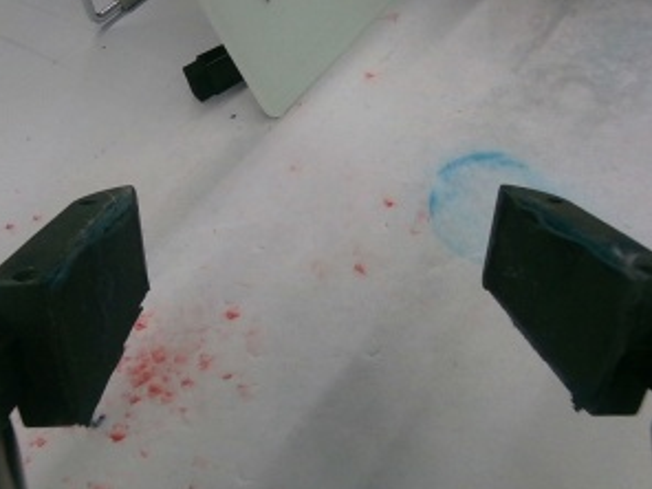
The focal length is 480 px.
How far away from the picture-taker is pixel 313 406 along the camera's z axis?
5.46 inches

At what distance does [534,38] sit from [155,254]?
0.184 meters

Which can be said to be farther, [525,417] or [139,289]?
[525,417]

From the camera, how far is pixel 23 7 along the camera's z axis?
0.281 m

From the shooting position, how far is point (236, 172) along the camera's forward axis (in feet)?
0.625

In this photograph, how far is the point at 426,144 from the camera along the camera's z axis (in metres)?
0.188

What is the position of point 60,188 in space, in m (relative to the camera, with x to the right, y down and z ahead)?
(-0.115, -0.024, 0.197)

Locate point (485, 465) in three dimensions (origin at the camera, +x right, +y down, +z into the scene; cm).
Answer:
(4.1, 5.8, 12.7)

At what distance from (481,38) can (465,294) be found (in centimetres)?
12.8

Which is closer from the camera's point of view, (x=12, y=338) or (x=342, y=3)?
(x=12, y=338)

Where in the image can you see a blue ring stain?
[468, 192]

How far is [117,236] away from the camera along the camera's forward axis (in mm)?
89

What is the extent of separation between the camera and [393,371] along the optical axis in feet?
0.467

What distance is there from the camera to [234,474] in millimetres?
131

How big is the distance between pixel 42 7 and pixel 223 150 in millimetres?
187

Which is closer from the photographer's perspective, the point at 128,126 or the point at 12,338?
the point at 12,338

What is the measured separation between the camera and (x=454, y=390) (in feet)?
0.452
